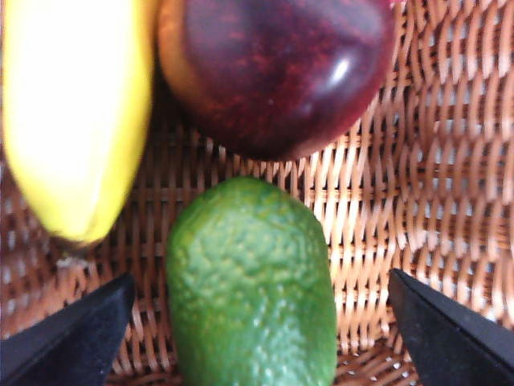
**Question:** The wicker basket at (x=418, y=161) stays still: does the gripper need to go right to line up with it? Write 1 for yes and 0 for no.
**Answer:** 1

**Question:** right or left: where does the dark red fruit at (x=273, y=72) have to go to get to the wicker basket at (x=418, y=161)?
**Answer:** right

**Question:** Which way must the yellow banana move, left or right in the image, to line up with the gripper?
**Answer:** right

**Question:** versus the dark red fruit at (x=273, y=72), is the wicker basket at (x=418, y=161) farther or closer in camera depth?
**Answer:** farther

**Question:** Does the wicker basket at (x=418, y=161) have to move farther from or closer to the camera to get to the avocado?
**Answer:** closer

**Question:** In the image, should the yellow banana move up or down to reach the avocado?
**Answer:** down

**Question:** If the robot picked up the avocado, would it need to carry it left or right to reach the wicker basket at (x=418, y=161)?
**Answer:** right

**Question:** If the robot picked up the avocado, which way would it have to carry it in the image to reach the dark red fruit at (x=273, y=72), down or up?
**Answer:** up

